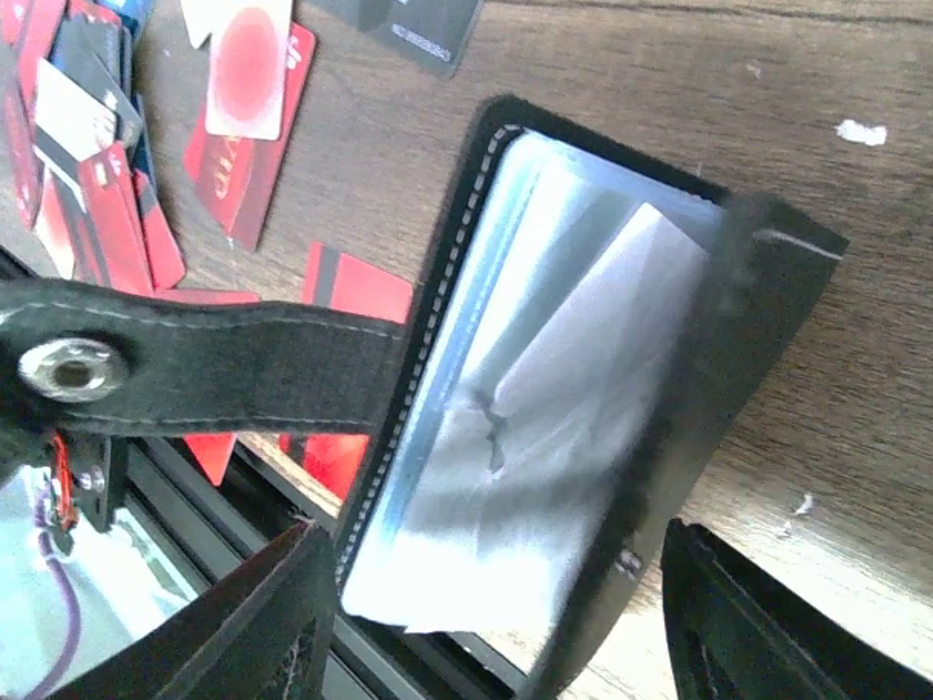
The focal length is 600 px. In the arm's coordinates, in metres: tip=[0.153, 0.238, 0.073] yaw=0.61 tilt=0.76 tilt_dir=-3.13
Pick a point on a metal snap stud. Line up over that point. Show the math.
Metal snap stud: at (72, 370)
Where the gripper would land: (654, 480)
Offset right in the image ~ -0.023 m
Offset up in the image ~ 0.033 m
Image right, in the arm's axes = (cos(yaw), sin(yaw)) = (cos(0.61), sin(0.61)) = (0.820, 0.573)
Image up, in the arm's axes = (-sin(yaw), cos(yaw)) = (-0.573, 0.820)
Move = offset right * image right + offset up * image up = -0.023 * (0.820, 0.573) + 0.033 * (-0.573, 0.820) = (-0.038, 0.014) m
New position = tip + move = (0.153, 0.238) + (-0.038, 0.014) = (0.115, 0.252) m
Length of the move = sqrt((-0.038)**2 + 0.014**2) = 0.040 m
Already lined up (within 0.02 m)? 0.040 >= 0.02, so no
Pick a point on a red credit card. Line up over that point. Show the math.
Red credit card: at (234, 171)
Where the gripper would land: (654, 480)
Offset right in the image ~ -0.178 m
Offset up in the image ~ 0.099 m
Image right, in the arm's axes = (cos(yaw), sin(yaw)) = (cos(0.61), sin(0.61)) = (0.820, 0.573)
Image up, in the arm's axes = (-sin(yaw), cos(yaw)) = (-0.573, 0.820)
Move = offset right * image right + offset up * image up = -0.178 * (0.820, 0.573) + 0.099 * (-0.573, 0.820) = (-0.203, -0.021) m
New position = tip + move = (0.153, 0.238) + (-0.203, -0.021) = (-0.050, 0.217) m
Length of the move = sqrt((-0.203)**2 + (-0.021)**2) = 0.204 m
Already lined up (within 0.02 m)? 0.204 >= 0.02, so no
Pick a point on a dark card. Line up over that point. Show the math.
Dark card: at (421, 14)
Where the gripper would land: (654, 480)
Offset right in the image ~ -0.071 m
Offset up in the image ~ 0.129 m
Image right, in the arm's axes = (cos(yaw), sin(yaw)) = (cos(0.61), sin(0.61)) = (0.820, 0.573)
Image up, in the arm's axes = (-sin(yaw), cos(yaw)) = (-0.573, 0.820)
Move = offset right * image right + offset up * image up = -0.071 * (0.820, 0.573) + 0.129 * (-0.573, 0.820) = (-0.132, 0.065) m
New position = tip + move = (0.153, 0.238) + (-0.132, 0.065) = (0.021, 0.303) m
Length of the move = sqrt((-0.132)**2 + 0.065**2) = 0.147 m
Already lined up (within 0.02 m)? 0.147 >= 0.02, so no
